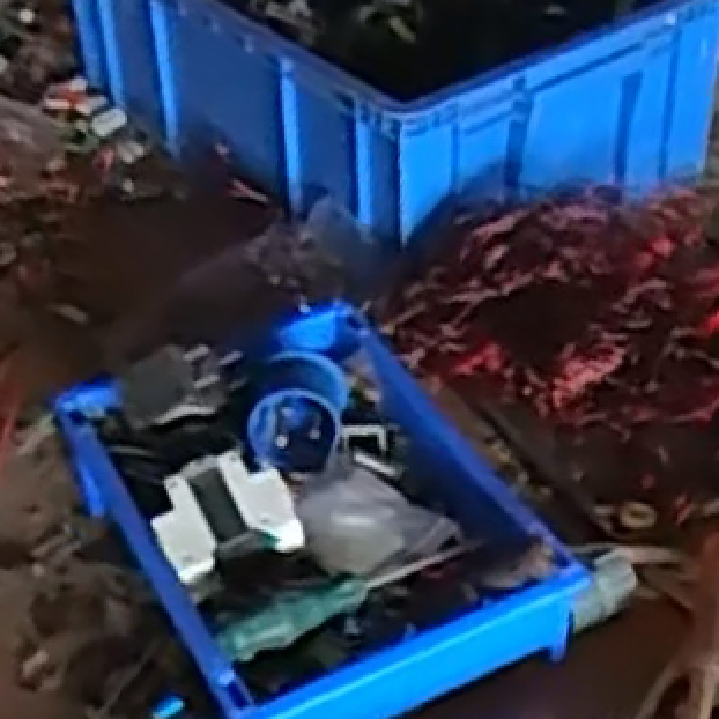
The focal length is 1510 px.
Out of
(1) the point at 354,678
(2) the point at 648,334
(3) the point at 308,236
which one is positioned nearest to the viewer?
(1) the point at 354,678

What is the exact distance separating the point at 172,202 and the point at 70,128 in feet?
0.380

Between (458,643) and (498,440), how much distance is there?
0.252m

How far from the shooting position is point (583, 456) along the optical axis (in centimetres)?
100.6

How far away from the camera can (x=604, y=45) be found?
1097mm

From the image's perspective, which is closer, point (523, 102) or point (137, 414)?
point (137, 414)

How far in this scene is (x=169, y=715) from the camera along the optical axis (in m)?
0.872

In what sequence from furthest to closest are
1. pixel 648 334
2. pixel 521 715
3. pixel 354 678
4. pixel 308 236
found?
pixel 308 236 > pixel 648 334 > pixel 521 715 > pixel 354 678

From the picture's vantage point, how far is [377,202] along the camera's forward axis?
3.719ft

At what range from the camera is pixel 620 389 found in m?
1.017

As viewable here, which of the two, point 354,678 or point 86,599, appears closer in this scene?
point 354,678

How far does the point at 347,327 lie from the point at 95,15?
49.2cm

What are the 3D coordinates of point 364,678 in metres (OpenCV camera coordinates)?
(0.002, 0.168, 0.793)

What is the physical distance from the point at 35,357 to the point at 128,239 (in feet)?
0.544

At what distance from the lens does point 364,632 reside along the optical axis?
836mm

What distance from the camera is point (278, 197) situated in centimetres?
121.3

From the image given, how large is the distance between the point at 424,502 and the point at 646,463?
0.496 ft

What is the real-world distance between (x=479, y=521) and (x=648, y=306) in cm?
22.8

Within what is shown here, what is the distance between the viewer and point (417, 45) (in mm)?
1249

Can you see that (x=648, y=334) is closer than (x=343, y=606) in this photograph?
No

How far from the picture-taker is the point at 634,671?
0.888m

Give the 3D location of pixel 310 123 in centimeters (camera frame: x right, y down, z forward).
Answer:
(-3.6, -17.8, 114.8)

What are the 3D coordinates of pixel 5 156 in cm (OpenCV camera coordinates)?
(-30.4, -17.5, 132.0)
